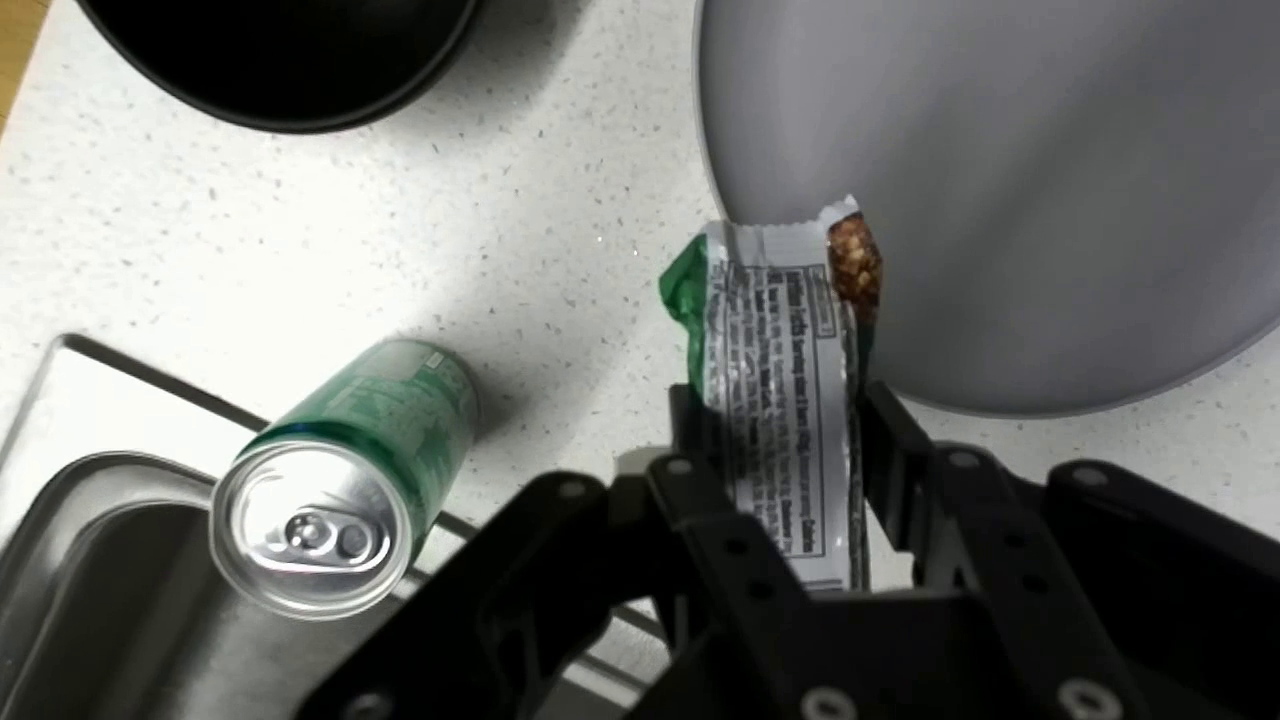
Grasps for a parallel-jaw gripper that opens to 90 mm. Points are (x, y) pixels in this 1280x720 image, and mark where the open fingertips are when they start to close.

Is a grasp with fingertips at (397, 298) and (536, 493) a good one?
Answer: No

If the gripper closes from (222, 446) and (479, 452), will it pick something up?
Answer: Yes

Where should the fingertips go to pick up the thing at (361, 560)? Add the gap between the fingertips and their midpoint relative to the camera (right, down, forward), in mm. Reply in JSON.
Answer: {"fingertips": [[242, 403], [453, 555]], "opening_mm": 78, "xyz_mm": [-91, 40, 224]}

